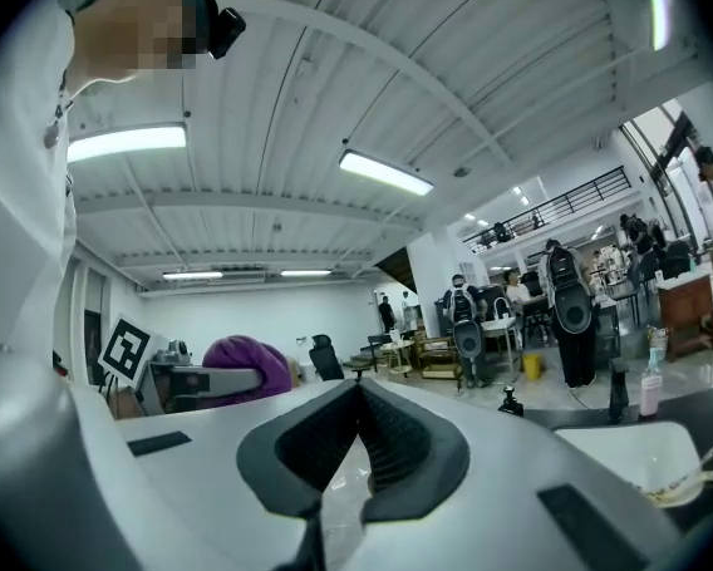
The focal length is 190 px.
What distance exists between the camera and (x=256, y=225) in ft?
8.445

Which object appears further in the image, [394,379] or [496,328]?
[394,379]

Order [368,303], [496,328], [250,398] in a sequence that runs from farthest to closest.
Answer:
1. [368,303]
2. [496,328]
3. [250,398]

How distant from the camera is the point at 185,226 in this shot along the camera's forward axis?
80.74 inches

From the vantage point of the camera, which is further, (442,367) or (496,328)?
(442,367)

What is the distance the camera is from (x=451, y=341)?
2881mm

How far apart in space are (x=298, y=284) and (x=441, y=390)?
385.0 centimetres

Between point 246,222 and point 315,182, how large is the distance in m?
1.225

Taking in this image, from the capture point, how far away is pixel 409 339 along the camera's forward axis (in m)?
3.404

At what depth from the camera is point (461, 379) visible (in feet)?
7.982

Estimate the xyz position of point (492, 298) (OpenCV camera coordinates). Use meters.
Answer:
(2.026, 0.187, 2.459)

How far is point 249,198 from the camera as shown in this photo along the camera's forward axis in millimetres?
1893

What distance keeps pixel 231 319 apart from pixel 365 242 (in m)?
3.540

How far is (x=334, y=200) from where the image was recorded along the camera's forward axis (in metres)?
2.434

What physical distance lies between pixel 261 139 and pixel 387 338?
3.484 m

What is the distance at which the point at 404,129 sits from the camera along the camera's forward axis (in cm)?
148.9

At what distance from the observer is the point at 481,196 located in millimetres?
2443

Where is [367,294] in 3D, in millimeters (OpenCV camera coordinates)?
(317, 262, 5595)

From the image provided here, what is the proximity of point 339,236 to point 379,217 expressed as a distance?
0.923 m

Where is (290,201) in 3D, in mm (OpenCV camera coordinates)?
(-823, -1052, 2180)

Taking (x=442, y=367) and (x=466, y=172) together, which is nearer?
(x=466, y=172)

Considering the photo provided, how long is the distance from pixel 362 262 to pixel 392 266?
81.0 centimetres

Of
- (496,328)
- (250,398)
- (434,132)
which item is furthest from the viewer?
(496,328)
